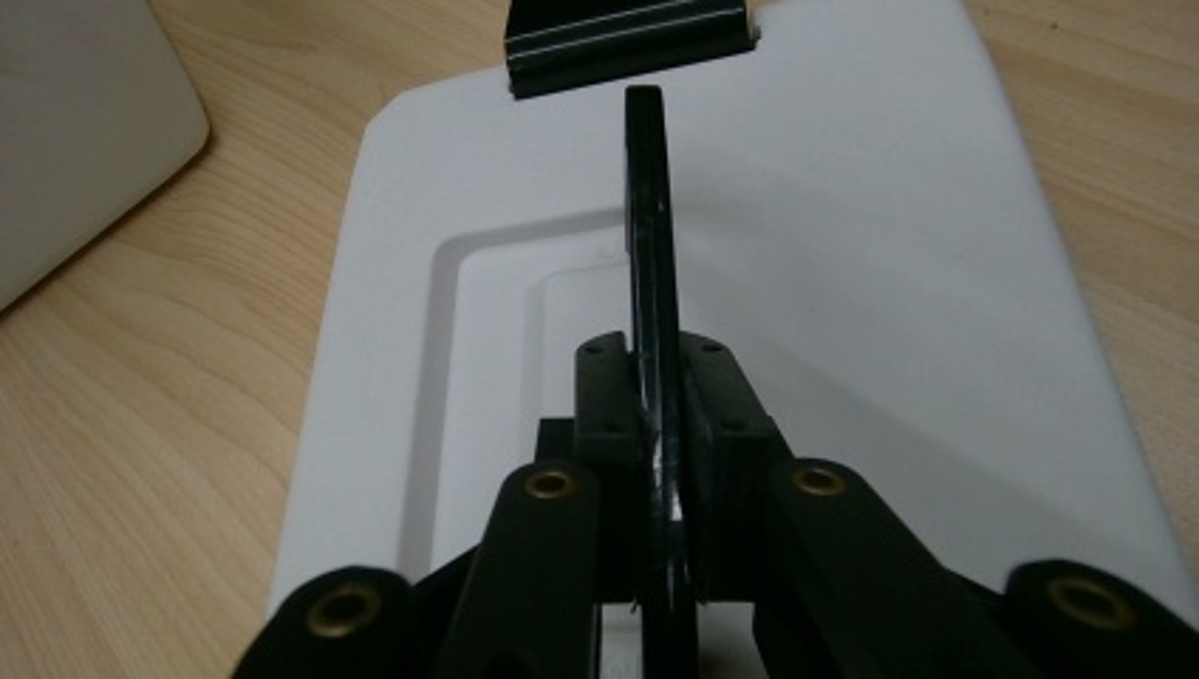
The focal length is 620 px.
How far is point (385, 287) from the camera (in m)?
0.168
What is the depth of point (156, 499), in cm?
19.7
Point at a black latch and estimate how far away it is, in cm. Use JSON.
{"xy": [626, 43], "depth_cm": 16.5}
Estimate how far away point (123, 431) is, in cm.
21.0
